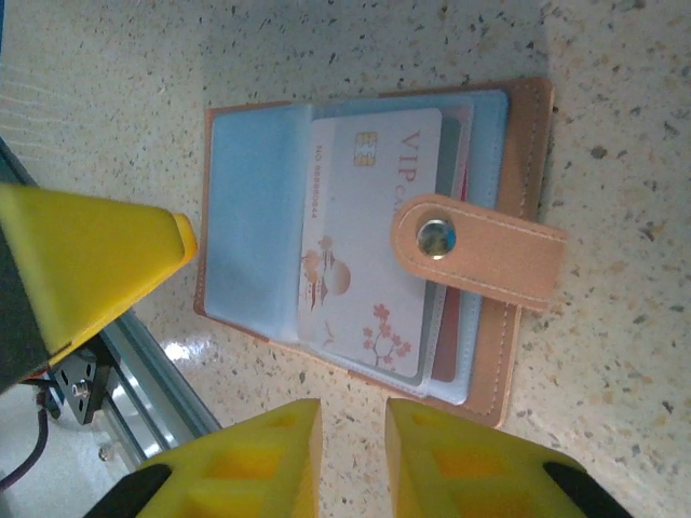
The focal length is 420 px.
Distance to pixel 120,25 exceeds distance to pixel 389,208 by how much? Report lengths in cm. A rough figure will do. About 13 centimetres.
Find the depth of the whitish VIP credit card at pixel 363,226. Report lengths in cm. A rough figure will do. About 15 centimetres.
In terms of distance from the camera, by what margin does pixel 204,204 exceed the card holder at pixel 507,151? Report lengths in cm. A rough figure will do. About 9 centimetres.
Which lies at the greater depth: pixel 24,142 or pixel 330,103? Pixel 24,142.
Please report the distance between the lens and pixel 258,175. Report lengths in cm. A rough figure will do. About 18 centimetres.
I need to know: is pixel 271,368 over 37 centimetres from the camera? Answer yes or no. No.
